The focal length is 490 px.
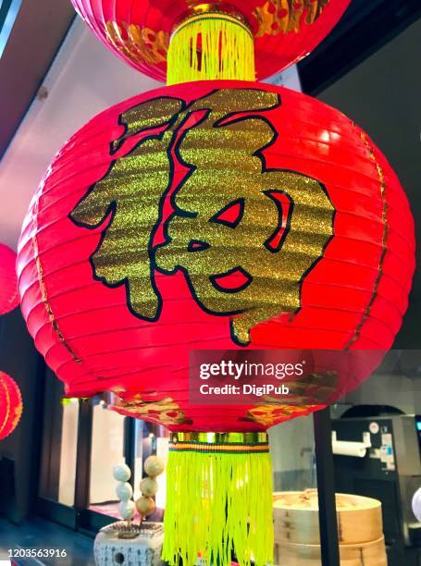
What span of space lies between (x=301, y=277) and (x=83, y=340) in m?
0.18

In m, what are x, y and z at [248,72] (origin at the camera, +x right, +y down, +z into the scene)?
(0.04, -0.22, 0.50)

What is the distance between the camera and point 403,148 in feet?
4.36

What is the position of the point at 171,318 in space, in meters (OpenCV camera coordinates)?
(-0.03, 0.03, 0.35)

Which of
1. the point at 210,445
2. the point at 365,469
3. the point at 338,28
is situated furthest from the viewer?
the point at 365,469

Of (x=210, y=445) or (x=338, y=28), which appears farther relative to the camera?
(x=338, y=28)

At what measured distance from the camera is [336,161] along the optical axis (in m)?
0.39

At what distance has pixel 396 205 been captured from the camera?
42cm

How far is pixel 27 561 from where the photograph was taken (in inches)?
96.9

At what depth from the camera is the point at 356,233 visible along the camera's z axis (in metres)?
0.37

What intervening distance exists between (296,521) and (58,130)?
63.5 inches

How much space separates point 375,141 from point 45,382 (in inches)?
125

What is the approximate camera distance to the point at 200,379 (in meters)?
0.36

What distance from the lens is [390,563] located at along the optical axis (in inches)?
48.5

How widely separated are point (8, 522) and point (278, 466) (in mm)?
2649

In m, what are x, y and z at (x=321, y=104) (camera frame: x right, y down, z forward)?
(0.10, -0.16, 0.44)

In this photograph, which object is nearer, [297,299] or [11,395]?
[297,299]

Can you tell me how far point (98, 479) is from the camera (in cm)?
308

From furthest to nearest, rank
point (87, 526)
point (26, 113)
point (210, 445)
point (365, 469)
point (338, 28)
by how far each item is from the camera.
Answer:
point (87, 526) > point (26, 113) > point (365, 469) > point (338, 28) > point (210, 445)

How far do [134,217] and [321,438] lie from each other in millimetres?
1035

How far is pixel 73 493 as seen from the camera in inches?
127

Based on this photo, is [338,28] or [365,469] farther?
[365,469]
